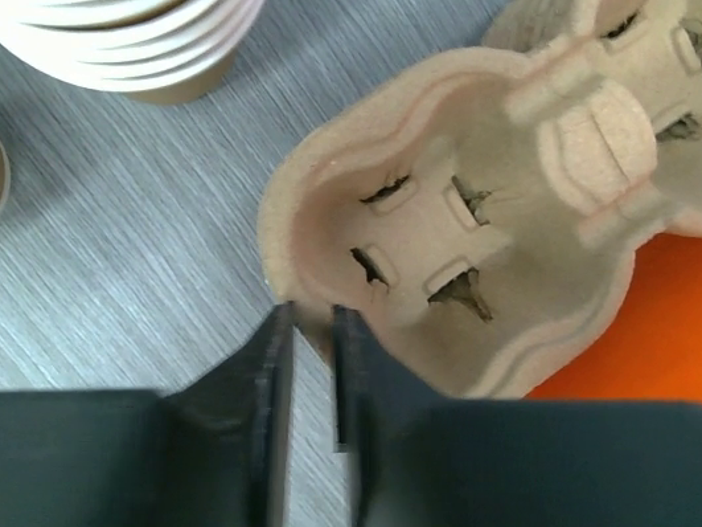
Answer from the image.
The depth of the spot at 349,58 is 24.3 centimetres.
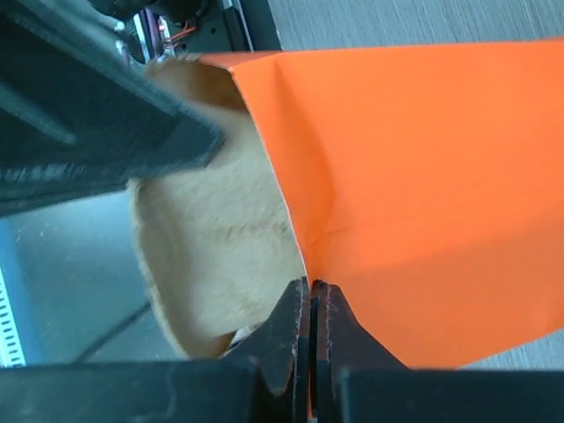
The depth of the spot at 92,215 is 63.8 centimetres.
